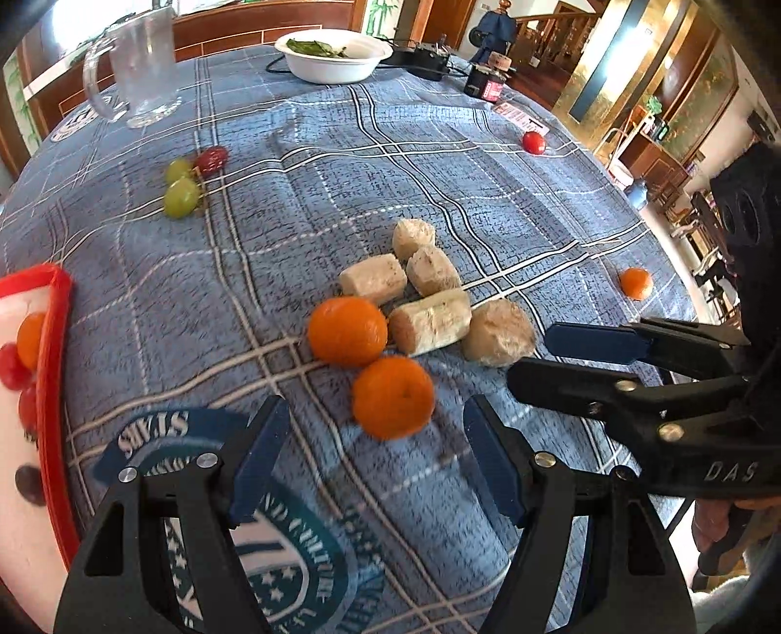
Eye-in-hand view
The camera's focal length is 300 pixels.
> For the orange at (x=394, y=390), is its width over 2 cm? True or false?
true
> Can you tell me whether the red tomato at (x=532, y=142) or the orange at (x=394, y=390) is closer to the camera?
orange
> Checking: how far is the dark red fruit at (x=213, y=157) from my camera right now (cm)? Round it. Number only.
18
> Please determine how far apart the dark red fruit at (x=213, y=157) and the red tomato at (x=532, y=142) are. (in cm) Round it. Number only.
35
